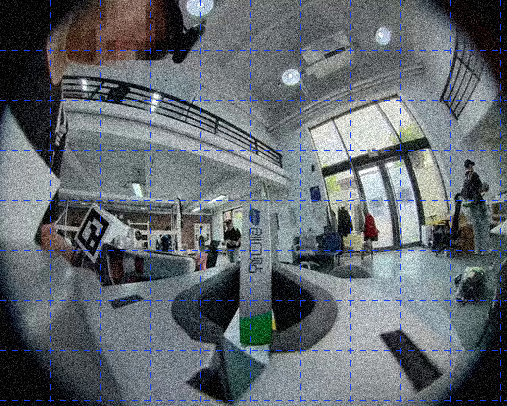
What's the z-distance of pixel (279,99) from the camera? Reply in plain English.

The range from the camera to pixel (279,99) is 3.85m.

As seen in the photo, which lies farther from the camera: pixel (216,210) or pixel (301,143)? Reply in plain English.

Of pixel (216,210) and pixel (301,143), the one with the larger depth is pixel (216,210).

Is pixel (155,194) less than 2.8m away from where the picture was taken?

nope

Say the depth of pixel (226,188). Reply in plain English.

In this image, the depth of pixel (226,188) is roughly 4.26m.

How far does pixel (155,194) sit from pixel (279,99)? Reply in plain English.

Between pixel (279,99) and pixel (155,194), the distance is 6.17m.

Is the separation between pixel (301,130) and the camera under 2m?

nope

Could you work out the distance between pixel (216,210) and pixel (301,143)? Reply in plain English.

Going straight from pixel (216,210) to pixel (301,143) covers 5.04m.

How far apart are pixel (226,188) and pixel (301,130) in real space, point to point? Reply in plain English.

Straight-line distance, pixel (226,188) to pixel (301,130): 3.57m.

